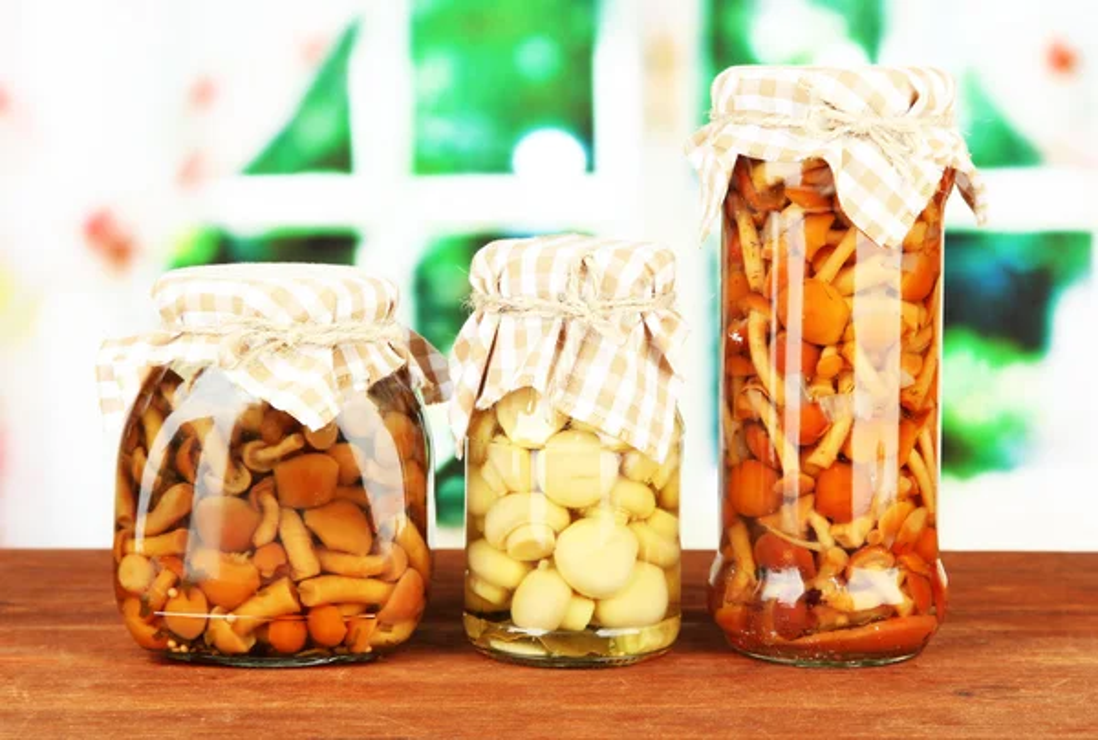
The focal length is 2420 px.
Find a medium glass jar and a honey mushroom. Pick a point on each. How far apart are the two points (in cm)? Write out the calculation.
Medium glass jar: at (828, 425), depth ≈ 71.5 cm
Honey mushroom: at (343, 590), depth ≈ 71.1 cm
Offset in the image plane ≈ 15.1 cm
Depth offset = 71.5 - 71.1 = 0.4 cm
Total distance = sqrt(offset in the image plane^2 + depth offset^2) = sqrt(15.1^2 + 0.4^2) = 15.1 cm
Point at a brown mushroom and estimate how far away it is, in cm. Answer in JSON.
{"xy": [817, 312], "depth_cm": 70.8}
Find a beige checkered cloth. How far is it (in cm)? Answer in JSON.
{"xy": [277, 312], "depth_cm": 70.2}
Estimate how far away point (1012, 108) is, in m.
1.054
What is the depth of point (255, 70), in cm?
105.7
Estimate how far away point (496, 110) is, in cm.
104.9
